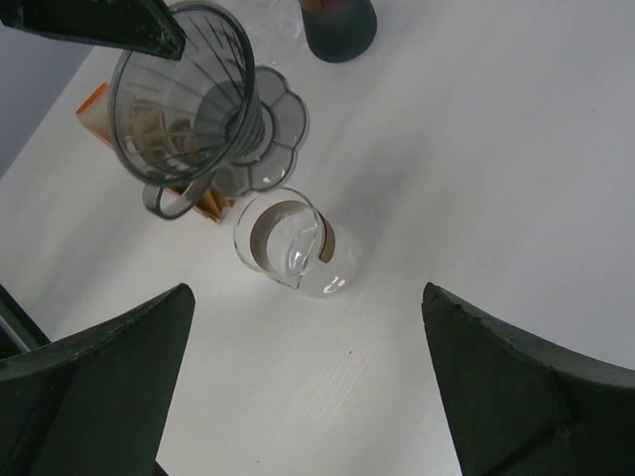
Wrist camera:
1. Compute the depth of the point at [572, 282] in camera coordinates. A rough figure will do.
Roughly 35 centimeters
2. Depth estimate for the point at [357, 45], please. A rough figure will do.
Roughly 47 centimeters
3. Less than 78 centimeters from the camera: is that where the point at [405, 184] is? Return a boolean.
True
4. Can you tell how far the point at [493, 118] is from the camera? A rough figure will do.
Roughly 41 centimeters
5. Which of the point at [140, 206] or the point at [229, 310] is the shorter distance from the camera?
The point at [229, 310]
